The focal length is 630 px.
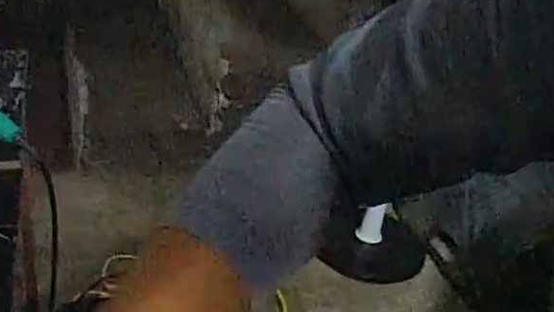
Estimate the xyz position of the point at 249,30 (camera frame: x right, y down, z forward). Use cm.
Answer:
(-2.3, -9.5, 48.0)

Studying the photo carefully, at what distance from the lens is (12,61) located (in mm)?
784

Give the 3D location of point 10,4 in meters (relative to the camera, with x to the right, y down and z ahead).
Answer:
(-0.313, -0.179, 0.703)

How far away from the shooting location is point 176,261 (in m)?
0.330

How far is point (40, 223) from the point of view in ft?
1.734

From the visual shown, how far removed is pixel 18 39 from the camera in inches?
29.71

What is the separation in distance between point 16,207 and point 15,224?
0.065ft

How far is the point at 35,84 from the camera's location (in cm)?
81.8

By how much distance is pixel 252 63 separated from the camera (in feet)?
1.658

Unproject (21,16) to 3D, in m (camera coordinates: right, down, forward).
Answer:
(-0.305, -0.167, 0.719)

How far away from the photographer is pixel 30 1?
0.693m

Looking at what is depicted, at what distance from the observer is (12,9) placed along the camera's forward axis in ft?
2.334

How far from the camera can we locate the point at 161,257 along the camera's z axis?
1.066 feet
